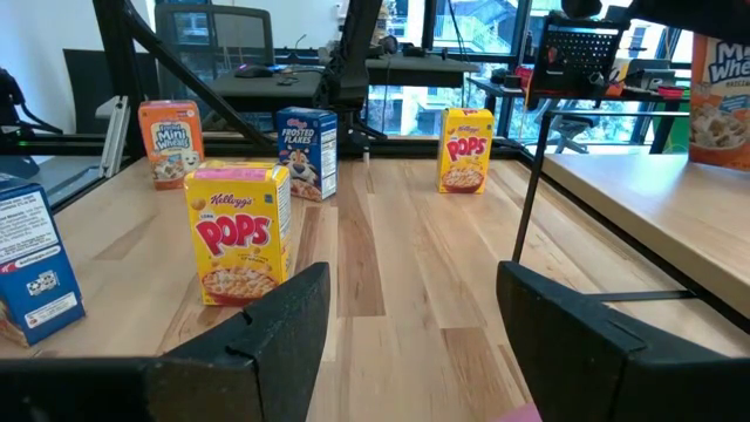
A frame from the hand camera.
Q: how far are the fingertips from the blue cereal box at pixel (40, 293)? No need to be exact. Spell it out.
Thirty-three centimetres

How much left-right adjustment before the fingers are lined up with the yellow cereal box at pixel (238, 198)? No need to be exact. Spell it out.
Left: twelve centimetres

How far does the camera sit from the yellow cereal box at pixel (238, 198)? No need to be exact. Spell it out.
Thirty centimetres

